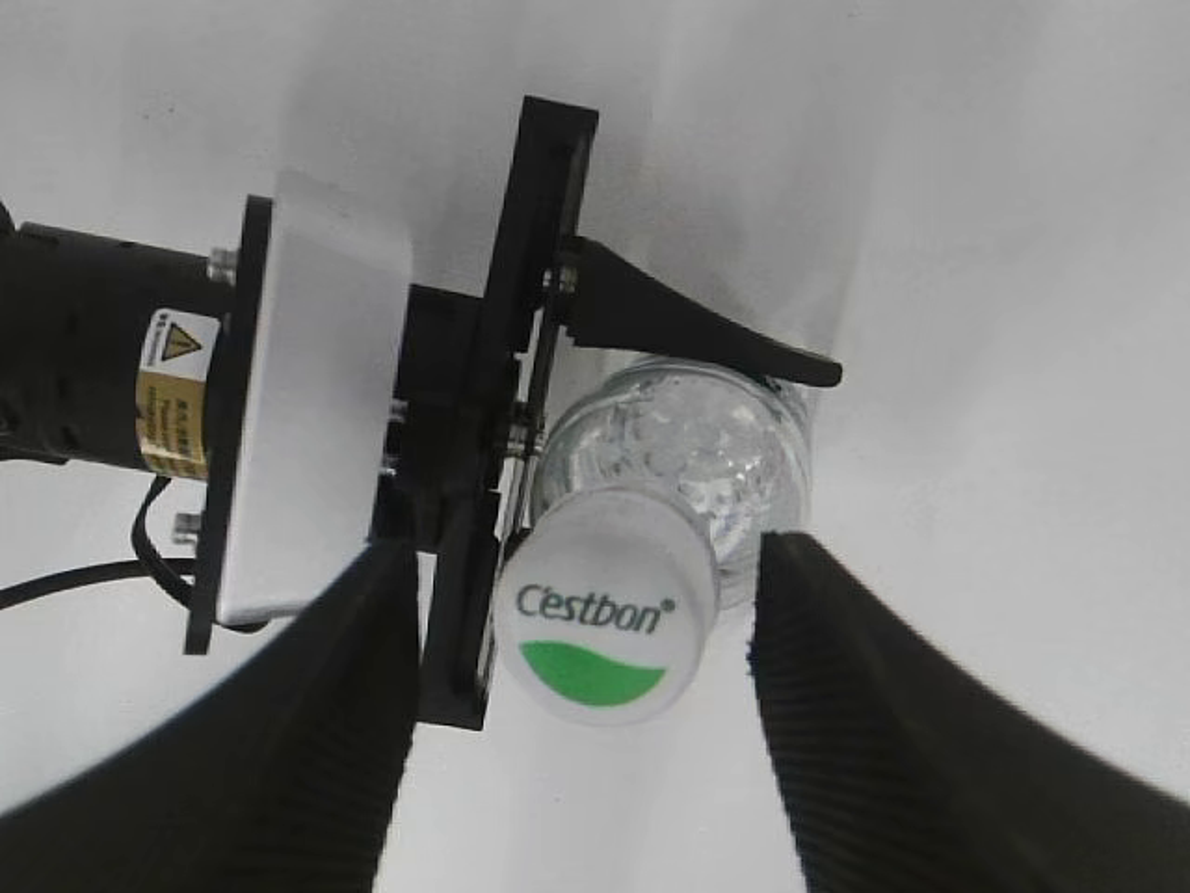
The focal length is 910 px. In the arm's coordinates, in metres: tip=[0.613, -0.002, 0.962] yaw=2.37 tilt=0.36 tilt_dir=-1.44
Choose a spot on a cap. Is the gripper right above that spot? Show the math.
Cap: pixel (607, 627)
Going straight down, the gripper lands at: (606, 581)
Error right in the picture ~ 0.001 m
Error up in the picture ~ -0.006 m
Picture right, in the arm's axes = (cos(yaw), sin(yaw)) = (cos(2.37), sin(2.37)) = (-0.717, 0.697)
Picture up, in the arm's axes = (-sin(yaw), cos(yaw)) = (-0.697, -0.717)
Move = error right * picture right + error up * picture up = 0.001 * (-0.717, 0.697) + (-0.006) * (-0.697, -0.717) = (0.003, 0.005) m
Goal = tip + move = (0.613, -0.002) + (0.003, 0.005) = (0.616, 0.003) m
Distance to move = sqrt(0.003**2 + 0.005**2) = 0.006 m
Lined up (within 0.02 m)? 0.006 < 0.02, so yes
